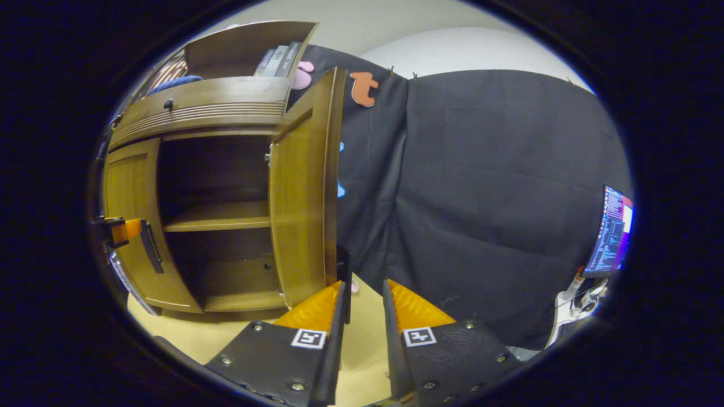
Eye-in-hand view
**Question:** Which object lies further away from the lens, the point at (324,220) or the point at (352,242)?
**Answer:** Farther: the point at (352,242)

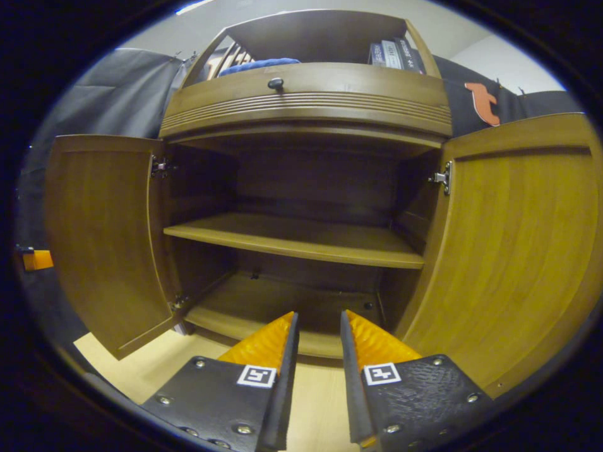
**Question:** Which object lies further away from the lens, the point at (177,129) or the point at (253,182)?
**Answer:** Farther: the point at (253,182)

